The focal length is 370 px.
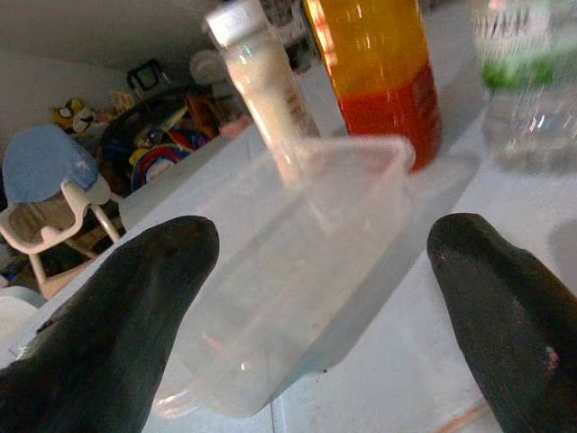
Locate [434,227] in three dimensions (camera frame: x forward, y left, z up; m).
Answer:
(0.100, -0.040, -0.004)

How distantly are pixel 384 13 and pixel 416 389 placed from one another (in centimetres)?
17.7

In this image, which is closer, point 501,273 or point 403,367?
point 501,273

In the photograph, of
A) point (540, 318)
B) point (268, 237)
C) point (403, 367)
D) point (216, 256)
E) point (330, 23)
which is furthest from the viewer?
point (268, 237)

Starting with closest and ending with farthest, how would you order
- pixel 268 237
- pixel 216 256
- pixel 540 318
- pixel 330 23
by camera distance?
pixel 540 318
pixel 216 256
pixel 330 23
pixel 268 237

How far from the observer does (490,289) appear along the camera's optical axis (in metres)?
0.073

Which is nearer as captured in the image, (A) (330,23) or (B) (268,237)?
(A) (330,23)

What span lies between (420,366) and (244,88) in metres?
0.209

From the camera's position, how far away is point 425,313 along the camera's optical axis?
0.152 metres

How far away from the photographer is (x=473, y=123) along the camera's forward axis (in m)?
0.253

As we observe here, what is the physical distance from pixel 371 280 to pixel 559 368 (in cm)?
12.1

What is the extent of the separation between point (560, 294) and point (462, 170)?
169 millimetres

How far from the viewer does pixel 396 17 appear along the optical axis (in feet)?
0.624

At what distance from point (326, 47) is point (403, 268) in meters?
0.130

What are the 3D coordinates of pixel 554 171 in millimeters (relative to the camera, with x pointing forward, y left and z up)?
(182, -133, 21)

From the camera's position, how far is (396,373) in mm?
137

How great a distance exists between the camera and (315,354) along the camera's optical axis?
0.534 ft

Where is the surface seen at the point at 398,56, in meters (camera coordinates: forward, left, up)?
(0.199, -0.060, 0.086)

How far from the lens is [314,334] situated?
167 mm

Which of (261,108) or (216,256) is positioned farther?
(261,108)

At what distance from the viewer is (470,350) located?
0.274 ft

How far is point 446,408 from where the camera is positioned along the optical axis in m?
0.118

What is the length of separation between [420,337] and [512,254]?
0.269 ft
